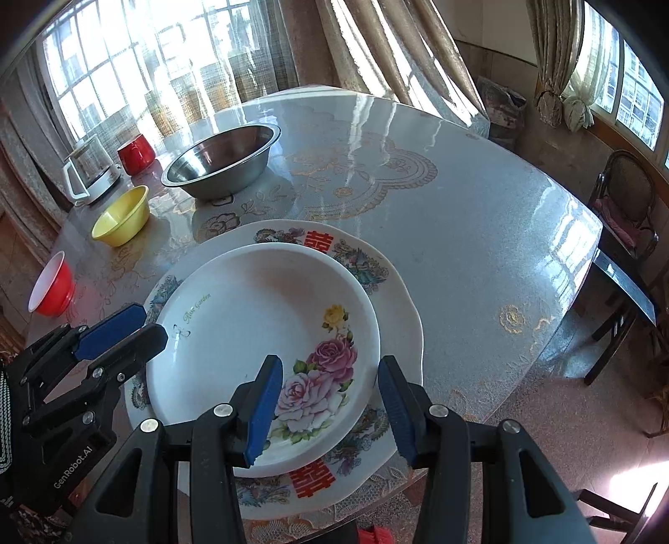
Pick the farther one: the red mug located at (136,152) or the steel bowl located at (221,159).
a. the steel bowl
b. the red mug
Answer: b. the red mug
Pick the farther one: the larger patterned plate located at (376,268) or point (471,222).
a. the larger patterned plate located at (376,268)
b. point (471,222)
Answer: b. point (471,222)
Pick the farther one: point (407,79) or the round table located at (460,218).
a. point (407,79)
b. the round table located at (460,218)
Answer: a. point (407,79)
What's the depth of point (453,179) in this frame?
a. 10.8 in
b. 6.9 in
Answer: a. 10.8 in
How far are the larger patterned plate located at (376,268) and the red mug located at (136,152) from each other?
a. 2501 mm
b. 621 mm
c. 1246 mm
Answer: b. 621 mm
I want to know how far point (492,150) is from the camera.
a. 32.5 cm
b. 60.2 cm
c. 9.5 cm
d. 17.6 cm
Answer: a. 32.5 cm
